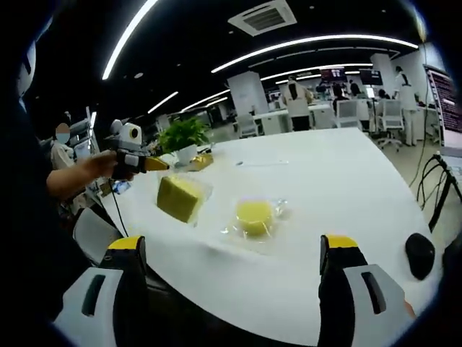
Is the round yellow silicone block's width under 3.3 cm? no
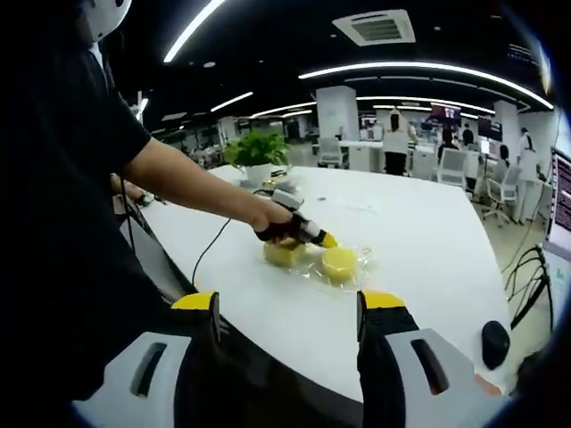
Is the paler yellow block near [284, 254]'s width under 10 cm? yes
